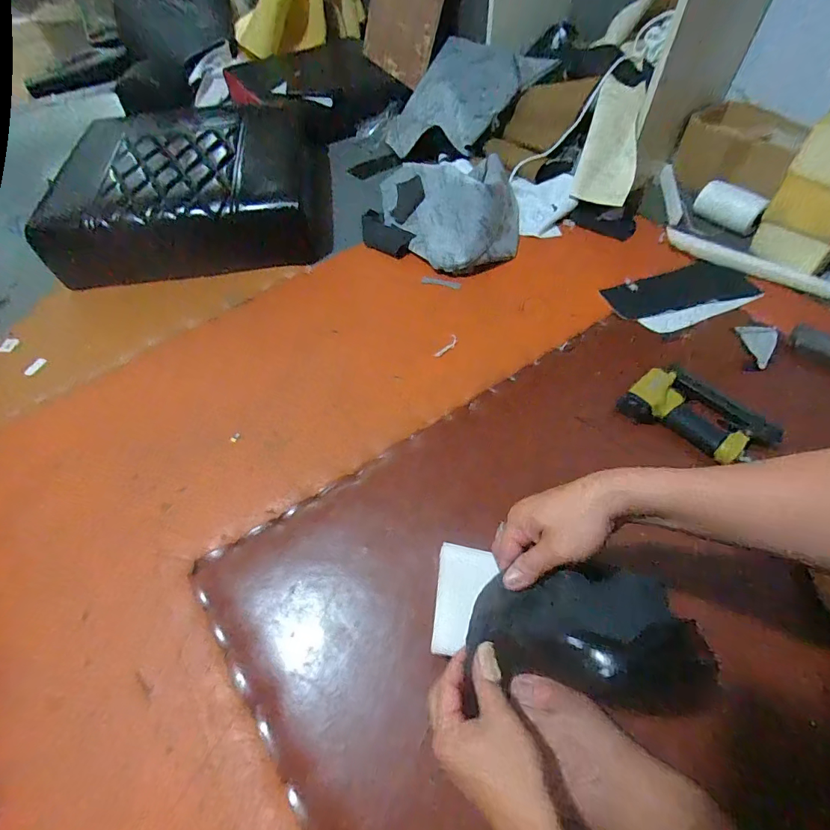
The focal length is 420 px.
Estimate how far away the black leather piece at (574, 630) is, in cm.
37.3
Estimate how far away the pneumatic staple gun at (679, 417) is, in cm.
64.2
